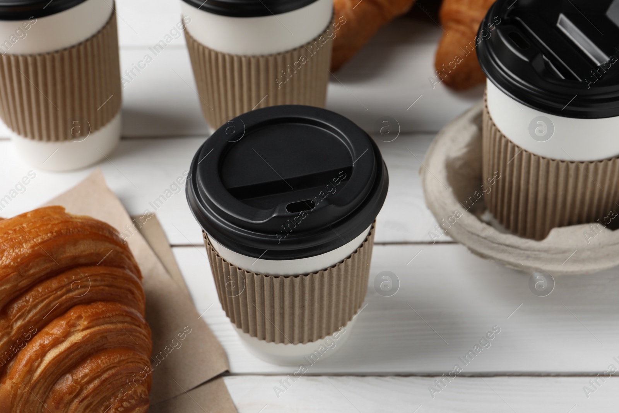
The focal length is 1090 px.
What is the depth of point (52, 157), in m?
0.660
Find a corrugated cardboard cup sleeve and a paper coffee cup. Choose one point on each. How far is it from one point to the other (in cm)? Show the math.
Corrugated cardboard cup sleeve: pixel (293, 297), depth: about 51.9 cm
Paper coffee cup: pixel (289, 226), depth: about 48.8 cm
Offset in the image plane: about 3.4 cm
Depth offset = 51.9 - 48.8 = 3.1 cm
Distance = sqrt(offset in the image plane^2 + depth offset^2) = sqrt(3.4^2 + 3.1^2) = 4.6 cm
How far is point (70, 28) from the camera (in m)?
0.602
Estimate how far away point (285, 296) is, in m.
0.519
